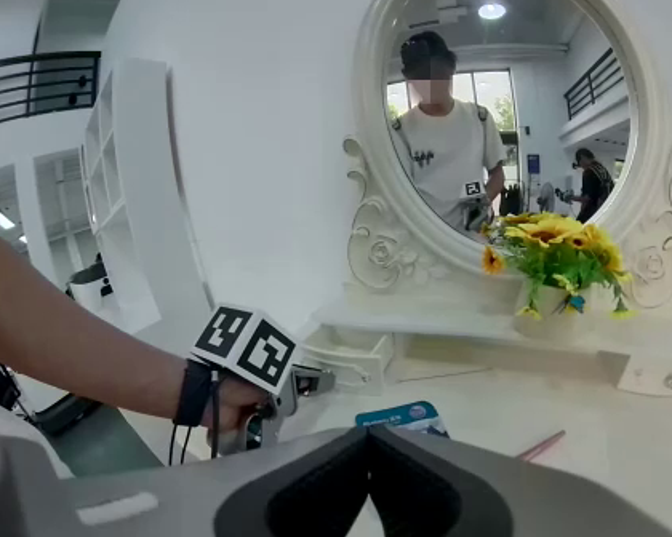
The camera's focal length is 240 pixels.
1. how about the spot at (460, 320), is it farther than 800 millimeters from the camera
no
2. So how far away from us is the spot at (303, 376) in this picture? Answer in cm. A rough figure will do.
28
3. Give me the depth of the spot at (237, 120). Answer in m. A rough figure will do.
0.74
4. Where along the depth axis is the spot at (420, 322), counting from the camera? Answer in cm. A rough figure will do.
37
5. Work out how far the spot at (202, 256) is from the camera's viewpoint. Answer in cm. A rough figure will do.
111
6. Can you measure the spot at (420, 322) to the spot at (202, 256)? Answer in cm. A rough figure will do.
108
